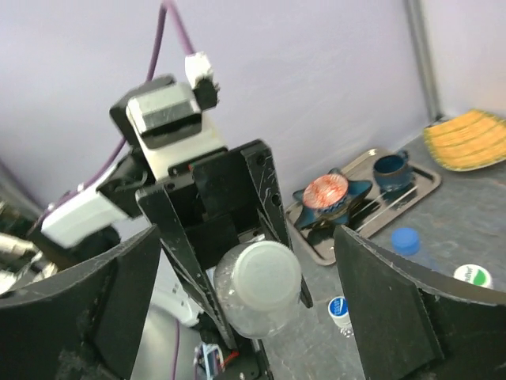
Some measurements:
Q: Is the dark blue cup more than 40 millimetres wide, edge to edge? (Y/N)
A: Y.
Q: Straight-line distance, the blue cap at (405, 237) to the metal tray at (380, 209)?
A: My estimate is 356 millimetres.
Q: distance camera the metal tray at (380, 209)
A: It's about 732 millimetres away.
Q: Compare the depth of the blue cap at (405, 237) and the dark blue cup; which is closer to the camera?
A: The blue cap, I think.
